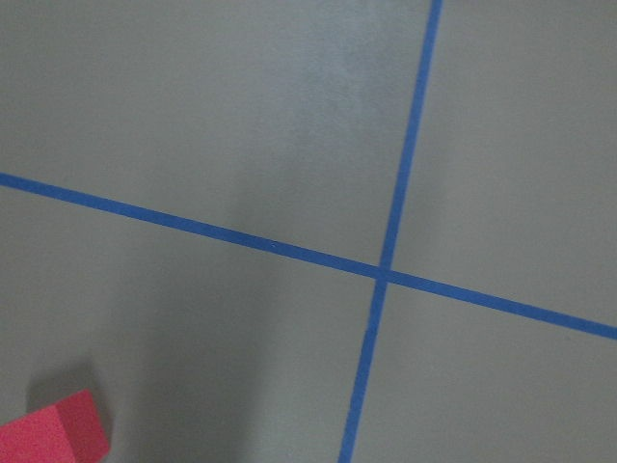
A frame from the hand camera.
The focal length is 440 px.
(1) I'm wondering how far point <366, 414> is from point <576, 345>. Answer in centimeters. Just the number.
Solution: 18.8
(2) Tell me the distance from the viewpoint to point <366, 414>. Answer in centimeters. Just the number.
Solution: 35.8
(3) So is point <165, 285> further from the camera than 80 cm, would you say?
Solution: no
(4) Straight-line distance, point <119, 140> to point <233, 111>? Answer in centimeters. Just the number.
Solution: 9.9
(5) Give the depth of point <119, 140> relative to the camera. Answer in centimeters. Just the number.
Solution: 37.4
(6) Report the depth value at point <233, 111>. Answer in centimeters. Just the number.
Solution: 38.3
